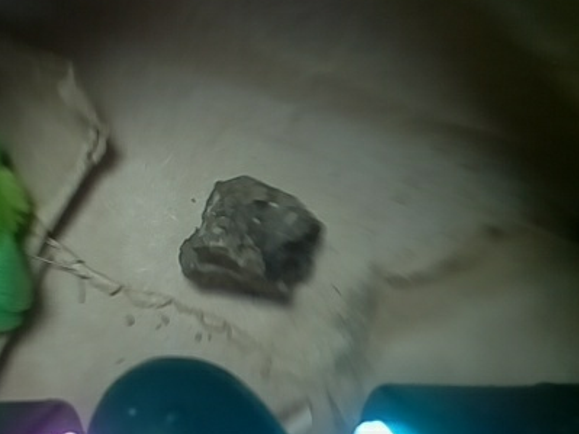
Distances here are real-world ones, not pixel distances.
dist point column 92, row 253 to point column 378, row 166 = 4 inches
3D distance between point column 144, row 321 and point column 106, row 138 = 2 inches
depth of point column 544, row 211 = 6 inches
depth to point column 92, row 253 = 6 inches
